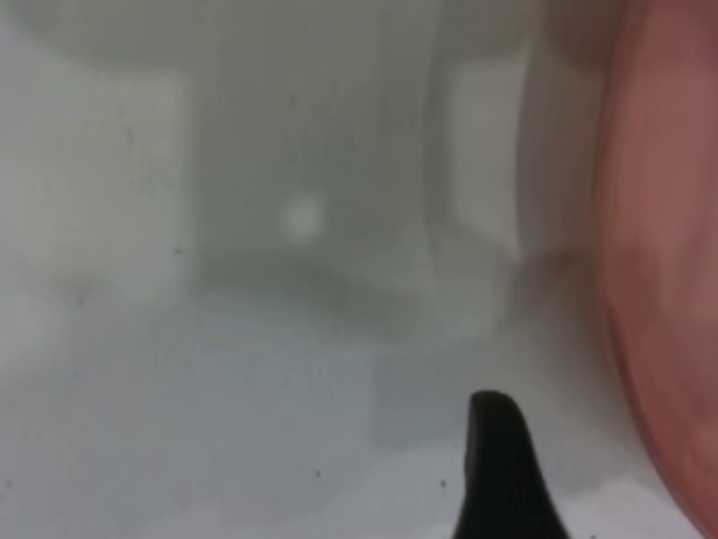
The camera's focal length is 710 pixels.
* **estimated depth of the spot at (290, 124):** 0.133 m
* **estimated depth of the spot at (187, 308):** 0.138 m
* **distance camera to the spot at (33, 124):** 0.125 m
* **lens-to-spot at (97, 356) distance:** 0.137 m
